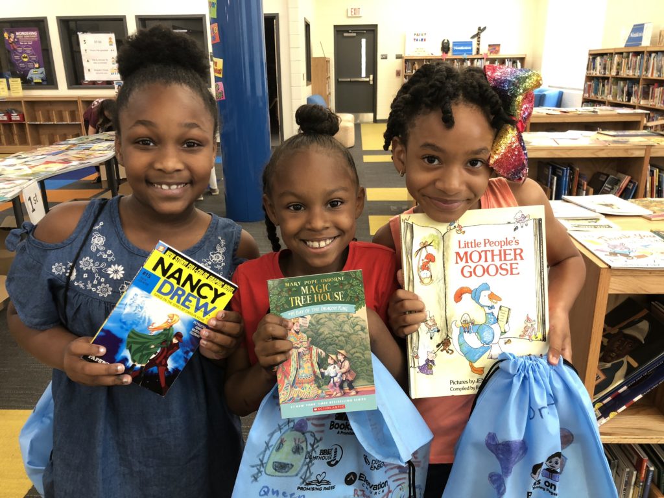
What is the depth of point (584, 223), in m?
1.539
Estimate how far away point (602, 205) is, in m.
1.717
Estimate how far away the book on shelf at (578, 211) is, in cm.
164.8
